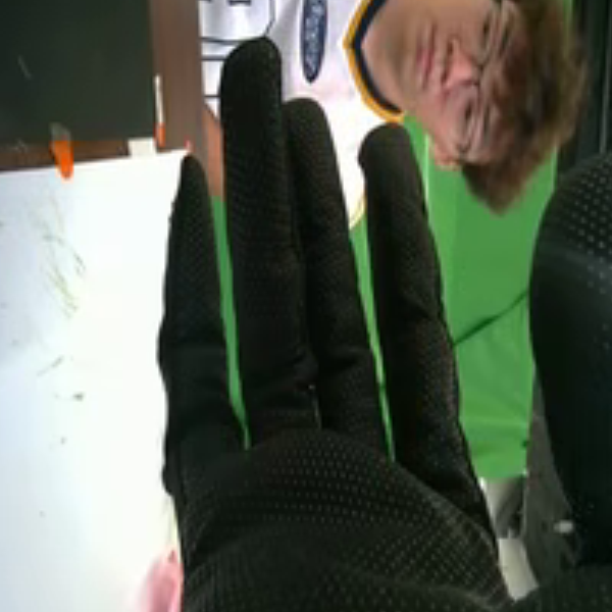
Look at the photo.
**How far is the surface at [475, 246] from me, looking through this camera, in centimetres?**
130.2 centimetres

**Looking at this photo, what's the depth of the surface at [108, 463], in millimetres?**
249 millimetres

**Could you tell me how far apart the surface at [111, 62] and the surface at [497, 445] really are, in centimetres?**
145.4 centimetres

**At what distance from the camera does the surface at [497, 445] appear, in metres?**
1.328 metres

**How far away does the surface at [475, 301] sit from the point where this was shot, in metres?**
1.322 metres

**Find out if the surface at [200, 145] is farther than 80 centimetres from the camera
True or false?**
false

